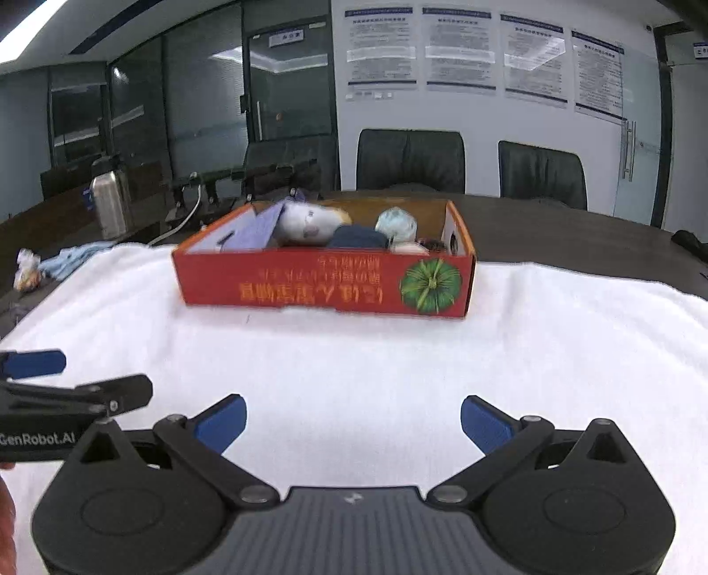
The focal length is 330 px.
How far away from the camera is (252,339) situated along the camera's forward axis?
29.7 centimetres

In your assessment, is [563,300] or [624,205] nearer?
[563,300]

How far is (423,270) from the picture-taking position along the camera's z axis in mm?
289

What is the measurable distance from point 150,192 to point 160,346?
2.21 meters

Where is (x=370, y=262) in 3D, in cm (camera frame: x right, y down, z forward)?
(1.3, -5.1, 29.3)

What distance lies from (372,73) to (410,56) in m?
0.36

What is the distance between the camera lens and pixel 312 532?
0.05m

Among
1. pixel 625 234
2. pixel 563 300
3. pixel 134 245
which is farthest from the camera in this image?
pixel 625 234

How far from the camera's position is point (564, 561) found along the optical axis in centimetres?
3.2

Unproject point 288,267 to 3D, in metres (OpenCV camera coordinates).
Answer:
(-0.064, -0.049, 0.308)

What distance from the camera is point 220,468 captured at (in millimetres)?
63

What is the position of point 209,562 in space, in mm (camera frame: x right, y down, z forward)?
(-22, 37, 36)

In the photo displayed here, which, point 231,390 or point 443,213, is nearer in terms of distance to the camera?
point 231,390

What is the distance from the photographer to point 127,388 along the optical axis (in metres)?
0.14

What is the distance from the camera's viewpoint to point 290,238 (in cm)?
39.1

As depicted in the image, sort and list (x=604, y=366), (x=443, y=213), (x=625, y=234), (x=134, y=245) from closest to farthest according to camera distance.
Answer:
(x=604, y=366)
(x=443, y=213)
(x=134, y=245)
(x=625, y=234)

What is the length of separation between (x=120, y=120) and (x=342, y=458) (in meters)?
4.63

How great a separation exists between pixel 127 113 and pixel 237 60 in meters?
1.68

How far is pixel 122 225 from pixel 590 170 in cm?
326.6

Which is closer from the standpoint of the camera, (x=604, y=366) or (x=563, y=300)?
(x=604, y=366)

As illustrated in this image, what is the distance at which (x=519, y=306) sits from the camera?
32.4cm

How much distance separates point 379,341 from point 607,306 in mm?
292

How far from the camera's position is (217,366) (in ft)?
0.87
